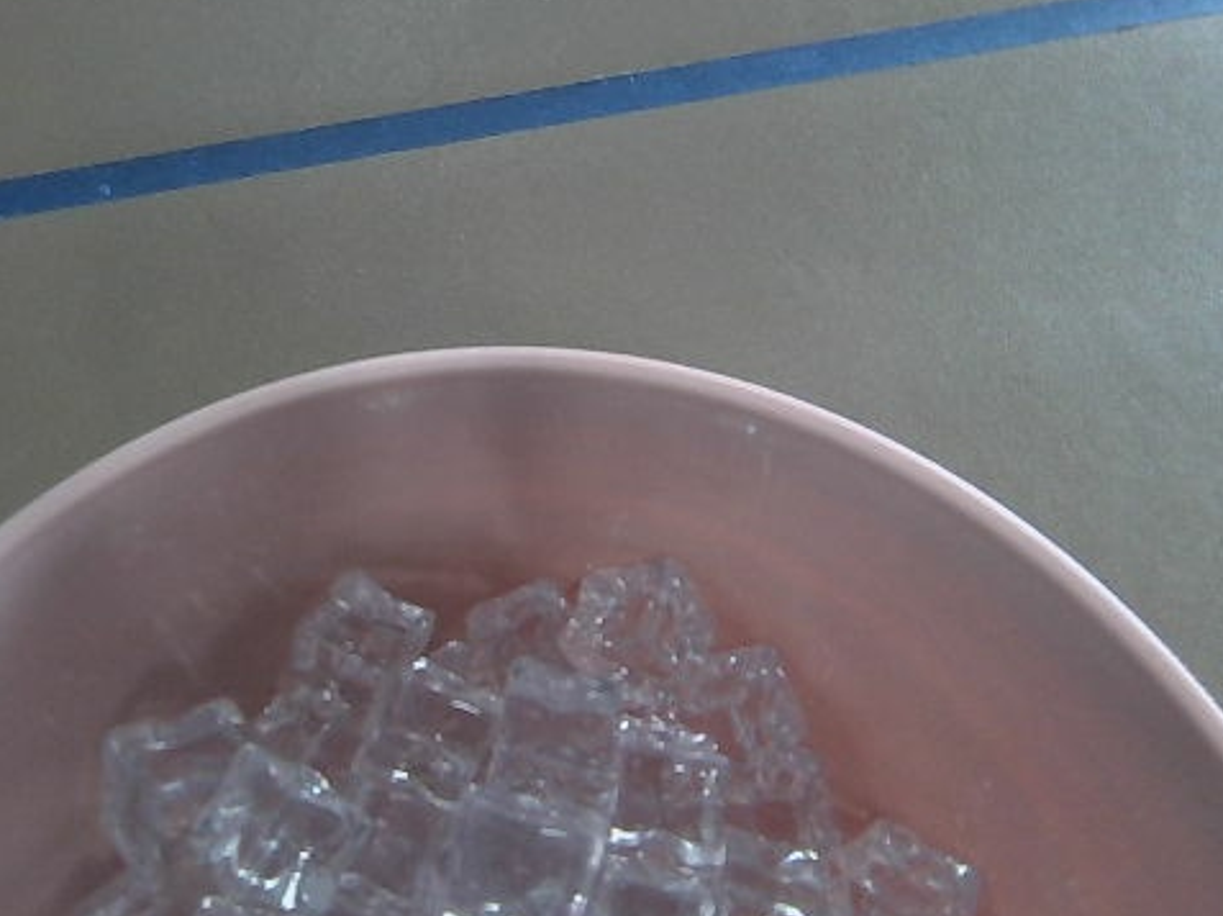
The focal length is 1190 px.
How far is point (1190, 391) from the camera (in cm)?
25.9
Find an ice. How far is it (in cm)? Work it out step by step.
Position in the image: (162, 765)
Endpoints: (108, 736), (207, 800)
Size in the image = √((207 - 108)² + (800 - 736)²) = 118 px
Physical size ≈ 2.0 cm
Depth = focal length · physical size / size in the image = 1190 · 2.0 / 118 = 20.2 cm
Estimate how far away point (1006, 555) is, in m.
0.154
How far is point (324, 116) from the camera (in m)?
0.286
